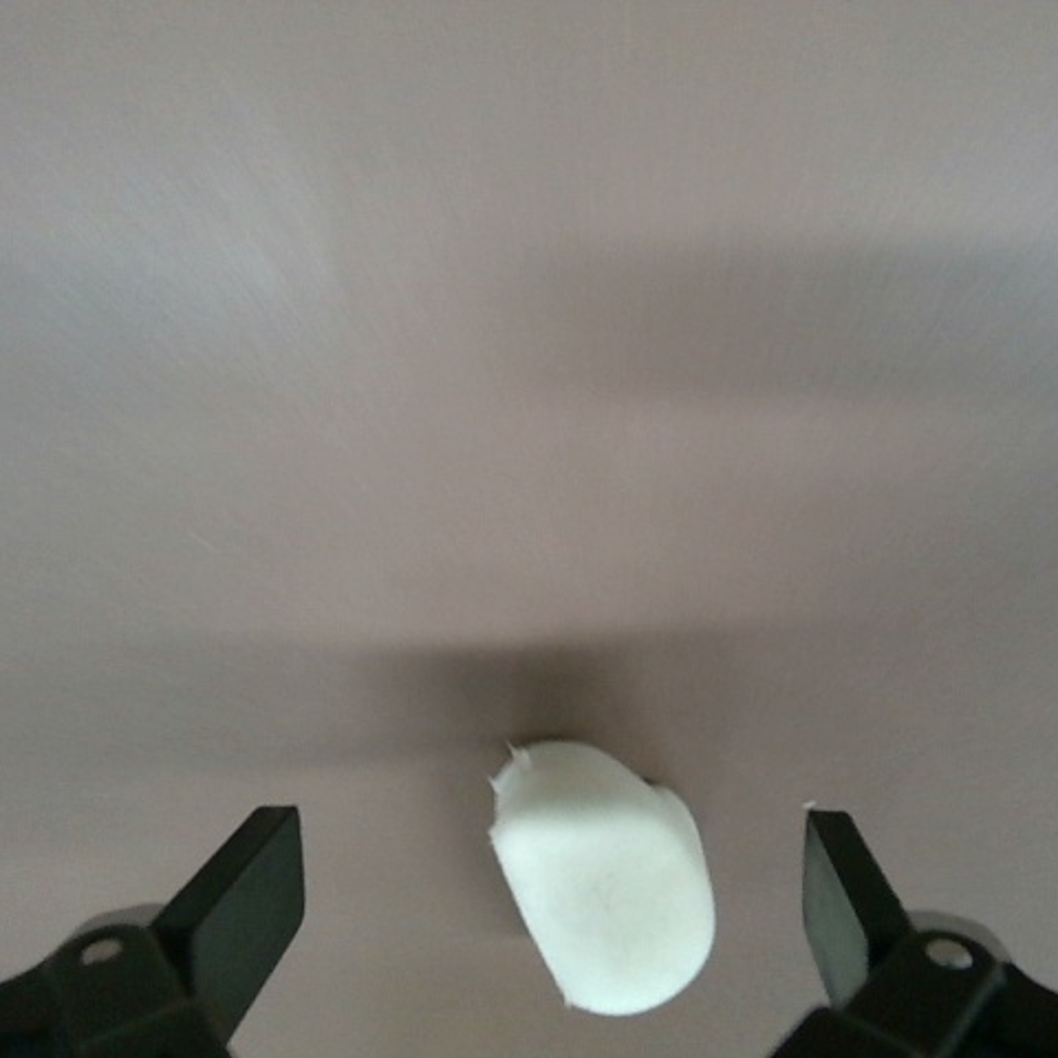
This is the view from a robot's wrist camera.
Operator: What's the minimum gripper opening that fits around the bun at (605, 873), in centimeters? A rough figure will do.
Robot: 4 centimeters
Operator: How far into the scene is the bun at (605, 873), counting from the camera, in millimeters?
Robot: 184 millimeters
